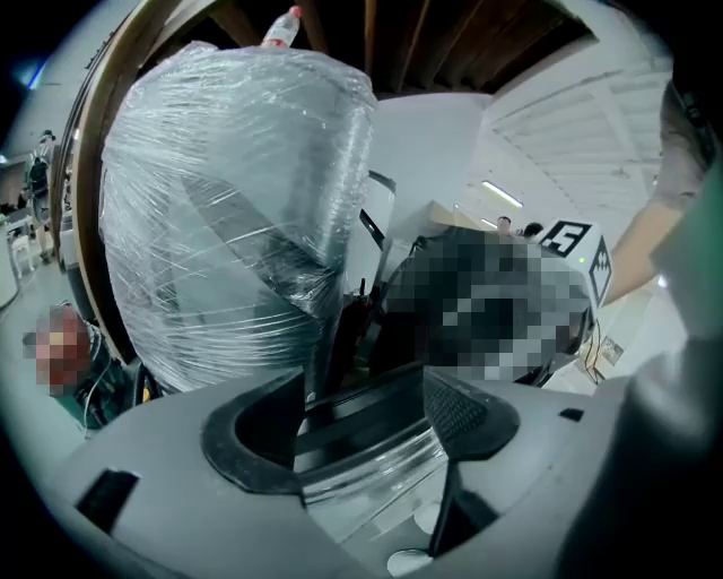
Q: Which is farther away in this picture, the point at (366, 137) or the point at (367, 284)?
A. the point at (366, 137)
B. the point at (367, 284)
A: B.
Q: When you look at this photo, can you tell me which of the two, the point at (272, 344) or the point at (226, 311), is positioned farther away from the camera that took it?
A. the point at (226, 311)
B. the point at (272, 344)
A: B.
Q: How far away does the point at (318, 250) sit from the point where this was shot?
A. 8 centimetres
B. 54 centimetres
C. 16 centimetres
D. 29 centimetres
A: D.
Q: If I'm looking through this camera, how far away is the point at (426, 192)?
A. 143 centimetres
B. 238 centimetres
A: A.
